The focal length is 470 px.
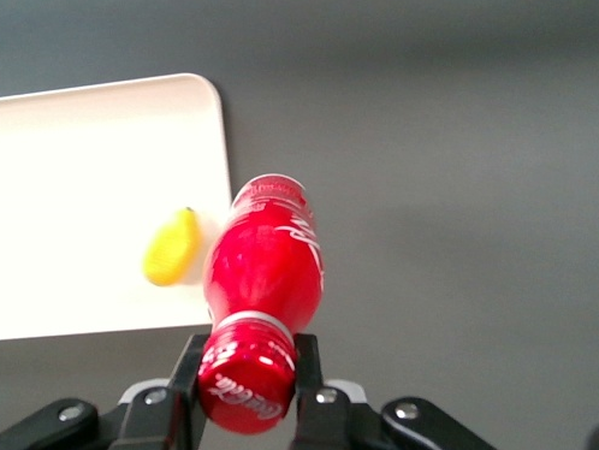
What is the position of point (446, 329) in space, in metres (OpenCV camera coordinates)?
(0.154, 0.109, 0.501)

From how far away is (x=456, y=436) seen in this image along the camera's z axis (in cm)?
9.5

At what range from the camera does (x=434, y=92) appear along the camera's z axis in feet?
1.568

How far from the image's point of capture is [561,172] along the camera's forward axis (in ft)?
1.589

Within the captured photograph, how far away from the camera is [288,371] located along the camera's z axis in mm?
125

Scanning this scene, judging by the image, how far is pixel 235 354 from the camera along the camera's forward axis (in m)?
0.121

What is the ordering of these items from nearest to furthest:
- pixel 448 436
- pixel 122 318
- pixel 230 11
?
pixel 448 436, pixel 230 11, pixel 122 318

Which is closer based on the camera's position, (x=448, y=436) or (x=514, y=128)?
(x=448, y=436)

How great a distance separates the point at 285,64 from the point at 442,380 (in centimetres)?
37.3

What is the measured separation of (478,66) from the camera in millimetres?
475

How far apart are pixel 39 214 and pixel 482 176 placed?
478 mm

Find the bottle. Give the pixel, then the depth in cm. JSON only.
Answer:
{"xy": [265, 267], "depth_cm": 15.9}

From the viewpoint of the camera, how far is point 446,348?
1.649ft

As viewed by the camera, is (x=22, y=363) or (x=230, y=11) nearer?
(x=230, y=11)

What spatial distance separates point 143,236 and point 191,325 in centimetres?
11.0

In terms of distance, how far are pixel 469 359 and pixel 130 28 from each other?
1.653 feet

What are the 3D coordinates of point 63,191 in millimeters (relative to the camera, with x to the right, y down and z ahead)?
(-259, -36, 492)

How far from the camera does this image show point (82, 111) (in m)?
0.484
